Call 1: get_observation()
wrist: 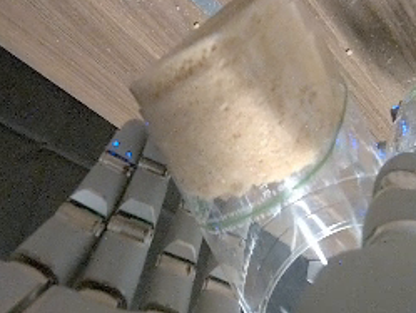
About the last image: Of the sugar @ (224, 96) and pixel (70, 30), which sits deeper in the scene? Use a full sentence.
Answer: Of the sugar @ (224, 96) and pixel (70, 30), the one with the larger depth is pixel (70, 30).
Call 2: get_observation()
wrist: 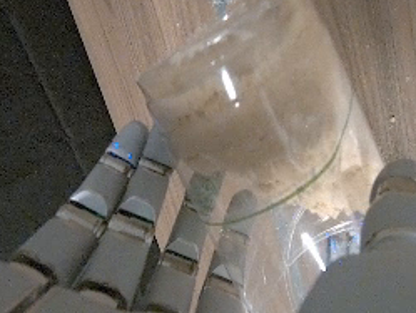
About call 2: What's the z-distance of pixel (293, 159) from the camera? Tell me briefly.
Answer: The depth at pixel (293, 159) is 109 millimetres.
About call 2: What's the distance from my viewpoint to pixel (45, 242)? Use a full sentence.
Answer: The estimated depth of pixel (45, 242) from the camera is 93 millimetres.
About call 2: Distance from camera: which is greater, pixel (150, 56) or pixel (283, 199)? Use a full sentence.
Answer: As for pixel (150, 56) and pixel (283, 199), the farther away is pixel (150, 56).
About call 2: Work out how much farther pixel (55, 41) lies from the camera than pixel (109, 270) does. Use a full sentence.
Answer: Along the optical axis, pixel (55, 41) is offset behind pixel (109, 270) by 474 millimetres.
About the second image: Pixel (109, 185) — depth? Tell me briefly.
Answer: Pixel (109, 185) sits 120 millimetres from the camera.
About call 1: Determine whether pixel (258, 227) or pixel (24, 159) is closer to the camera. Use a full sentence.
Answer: Between pixel (258, 227) and pixel (24, 159), the one more in the foreground is pixel (258, 227).
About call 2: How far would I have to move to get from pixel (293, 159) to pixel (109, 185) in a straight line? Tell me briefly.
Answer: Straight-line distance, pixel (293, 159) to pixel (109, 185): 58 millimetres.
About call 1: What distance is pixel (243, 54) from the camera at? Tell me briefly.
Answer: Pixel (243, 54) has a depth from the camera of 96 millimetres.
